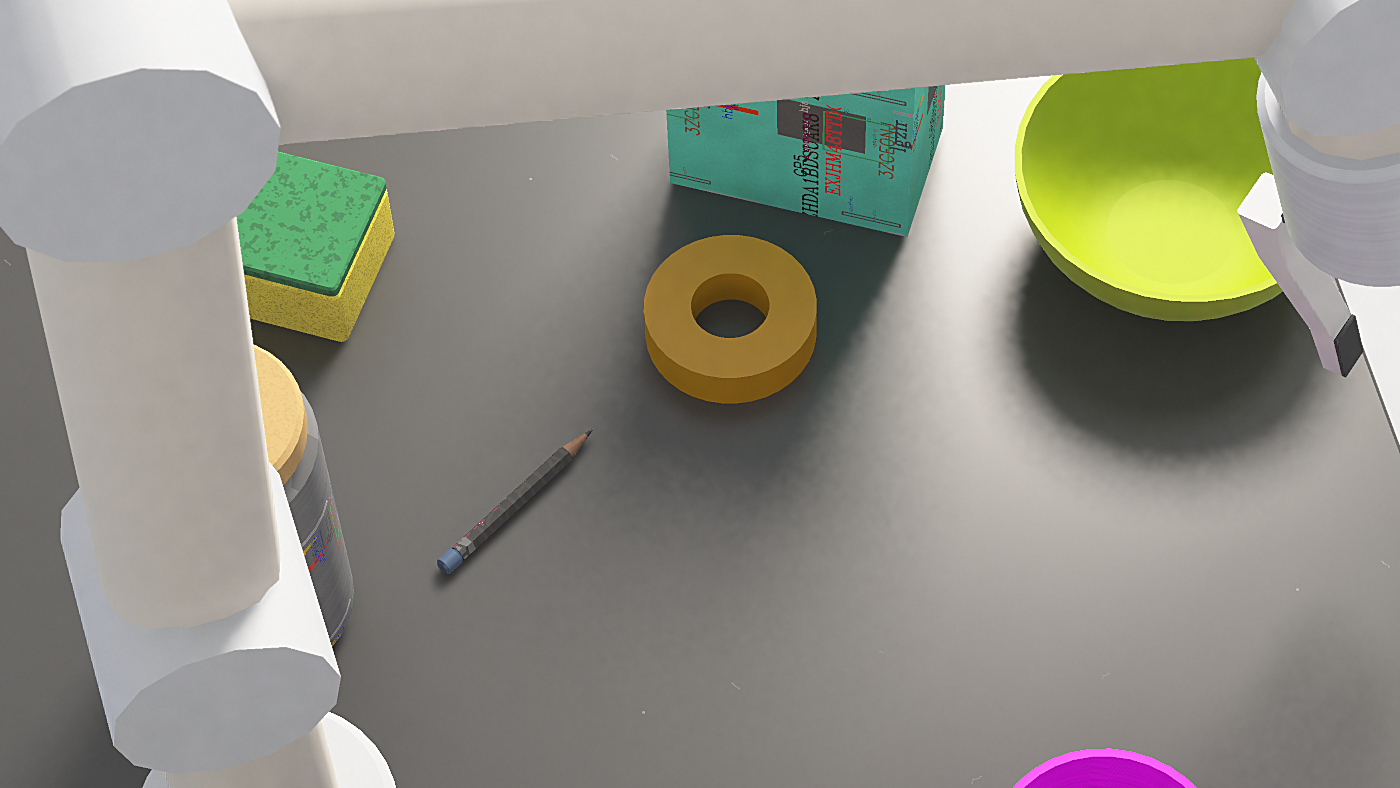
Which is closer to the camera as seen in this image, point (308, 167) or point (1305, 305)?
point (1305, 305)

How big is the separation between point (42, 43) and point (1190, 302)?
61.3 centimetres

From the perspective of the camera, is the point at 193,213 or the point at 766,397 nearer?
the point at 193,213

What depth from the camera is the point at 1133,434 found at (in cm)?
131.1

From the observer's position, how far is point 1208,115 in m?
1.373

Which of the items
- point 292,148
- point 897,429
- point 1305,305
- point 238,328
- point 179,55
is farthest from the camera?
point 292,148

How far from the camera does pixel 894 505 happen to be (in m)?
1.296

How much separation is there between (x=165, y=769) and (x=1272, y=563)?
1.503ft

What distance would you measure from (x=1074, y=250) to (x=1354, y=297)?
1.000 meters

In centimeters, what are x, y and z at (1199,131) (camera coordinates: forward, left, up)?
(137.6, -21.1, 11.1)

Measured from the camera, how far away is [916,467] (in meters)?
1.305

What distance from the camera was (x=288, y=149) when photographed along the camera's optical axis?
1.399m

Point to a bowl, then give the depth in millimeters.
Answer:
(1149,185), 1373 millimeters

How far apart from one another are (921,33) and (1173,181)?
1.632 feet

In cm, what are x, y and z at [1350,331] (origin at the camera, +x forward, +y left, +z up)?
(121.4, -24.2, 2.3)

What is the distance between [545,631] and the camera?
1.269m

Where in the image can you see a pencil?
(510, 505)

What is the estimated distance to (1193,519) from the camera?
1289 mm

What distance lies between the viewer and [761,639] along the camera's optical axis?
1265 millimetres
